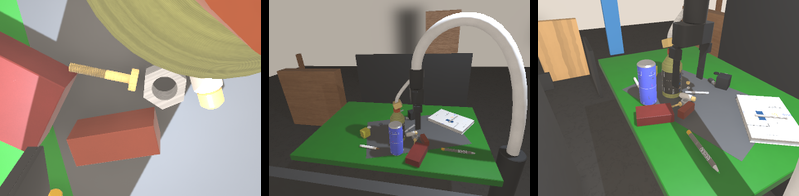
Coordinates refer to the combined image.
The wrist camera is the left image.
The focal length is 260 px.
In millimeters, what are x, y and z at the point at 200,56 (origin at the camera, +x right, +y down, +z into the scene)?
(12, -7, 43)

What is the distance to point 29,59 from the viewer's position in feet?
0.534

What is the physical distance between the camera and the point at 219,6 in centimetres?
1.0

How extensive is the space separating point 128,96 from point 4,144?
10.6cm

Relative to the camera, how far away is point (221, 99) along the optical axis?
162 mm

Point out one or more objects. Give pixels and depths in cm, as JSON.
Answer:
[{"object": "nut", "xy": [160, 96], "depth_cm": 17.3}, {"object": "block", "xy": [115, 137], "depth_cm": 16.9}, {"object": "bolt", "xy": [108, 74], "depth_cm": 16.8}]

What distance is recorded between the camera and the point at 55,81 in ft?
0.513

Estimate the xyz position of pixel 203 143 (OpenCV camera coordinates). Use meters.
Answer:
(0.054, 0.033, 0.195)

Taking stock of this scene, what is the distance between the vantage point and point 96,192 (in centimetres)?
22.7

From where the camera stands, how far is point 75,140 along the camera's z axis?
0.173 meters

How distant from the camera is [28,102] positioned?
0.162 metres

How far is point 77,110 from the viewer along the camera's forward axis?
19.4cm
